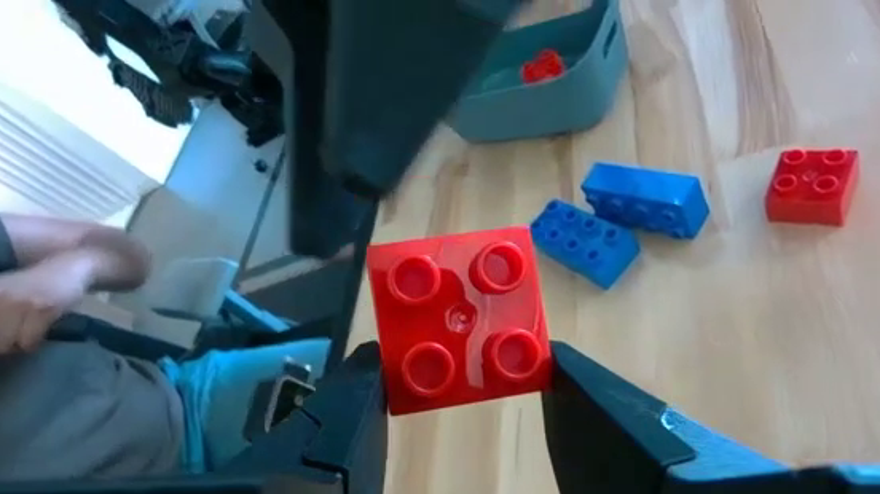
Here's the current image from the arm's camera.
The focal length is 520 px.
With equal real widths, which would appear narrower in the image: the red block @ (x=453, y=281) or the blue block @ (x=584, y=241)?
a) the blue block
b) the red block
a)
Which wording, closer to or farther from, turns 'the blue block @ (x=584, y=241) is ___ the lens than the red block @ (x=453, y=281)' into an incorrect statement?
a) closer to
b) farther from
a)
